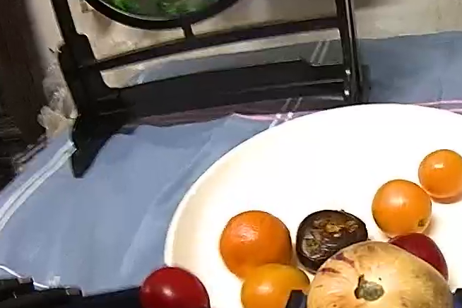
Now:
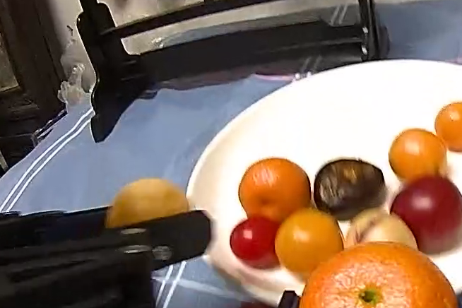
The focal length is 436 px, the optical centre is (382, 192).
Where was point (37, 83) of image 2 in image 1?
[18, 108]
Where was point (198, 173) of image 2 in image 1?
[178, 222]
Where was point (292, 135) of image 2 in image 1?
[273, 184]
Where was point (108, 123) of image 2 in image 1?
[87, 159]
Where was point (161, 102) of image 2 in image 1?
[141, 138]
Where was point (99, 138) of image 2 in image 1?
[78, 173]
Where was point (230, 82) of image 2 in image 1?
[211, 120]
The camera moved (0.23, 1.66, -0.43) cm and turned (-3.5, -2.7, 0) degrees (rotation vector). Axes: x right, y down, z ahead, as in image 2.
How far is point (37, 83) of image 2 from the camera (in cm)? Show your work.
Same point in image 1: (18, 108)
Lens distortion: too large to triangulate
Estimated depth ≈ 111.6 cm
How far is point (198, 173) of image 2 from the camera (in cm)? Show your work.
Same point in image 1: (178, 222)
Lens distortion: too large to triangulate
Estimated depth ≈ 29.3 cm
